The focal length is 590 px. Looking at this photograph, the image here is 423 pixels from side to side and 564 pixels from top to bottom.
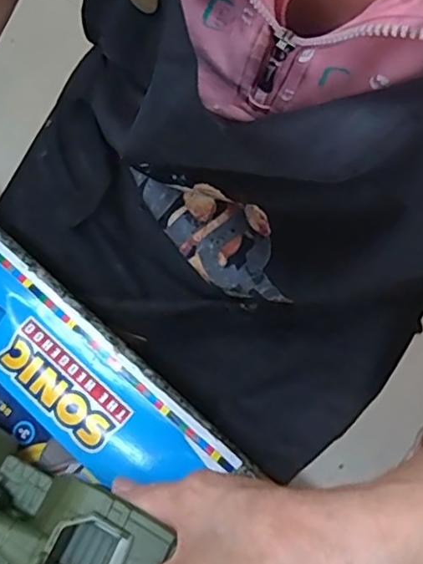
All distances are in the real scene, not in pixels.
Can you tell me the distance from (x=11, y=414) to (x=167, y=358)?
0.16 m

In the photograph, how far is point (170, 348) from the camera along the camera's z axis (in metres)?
0.50

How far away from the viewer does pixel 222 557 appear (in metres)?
0.24

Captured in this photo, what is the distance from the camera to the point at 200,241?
15.86 inches

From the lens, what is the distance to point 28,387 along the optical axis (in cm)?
36.6

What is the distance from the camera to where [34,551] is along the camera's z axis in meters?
0.28

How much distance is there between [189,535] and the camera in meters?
0.26

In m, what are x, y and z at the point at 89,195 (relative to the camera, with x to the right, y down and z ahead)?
(-0.107, -0.075, 0.502)

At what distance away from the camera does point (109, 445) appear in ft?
1.18

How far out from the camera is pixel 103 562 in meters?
0.29

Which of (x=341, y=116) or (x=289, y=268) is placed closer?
(x=341, y=116)

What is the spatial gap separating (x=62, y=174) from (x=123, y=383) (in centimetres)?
23.2

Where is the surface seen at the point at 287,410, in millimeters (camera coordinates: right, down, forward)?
(59, 102, 494)

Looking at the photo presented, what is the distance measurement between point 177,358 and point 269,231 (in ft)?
0.60

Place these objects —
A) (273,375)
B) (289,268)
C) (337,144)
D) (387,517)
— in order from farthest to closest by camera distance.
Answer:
(273,375)
(289,268)
(387,517)
(337,144)

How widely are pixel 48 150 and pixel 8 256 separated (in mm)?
189

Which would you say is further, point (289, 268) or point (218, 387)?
point (218, 387)

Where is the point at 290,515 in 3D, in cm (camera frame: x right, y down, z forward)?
(3.1, 9.3, 24.9)

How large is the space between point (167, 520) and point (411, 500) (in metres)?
0.11

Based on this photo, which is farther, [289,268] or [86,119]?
[86,119]

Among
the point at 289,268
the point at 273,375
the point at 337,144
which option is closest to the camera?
the point at 337,144

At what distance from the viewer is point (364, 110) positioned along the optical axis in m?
0.22

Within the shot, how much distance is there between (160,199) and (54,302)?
4.06 inches
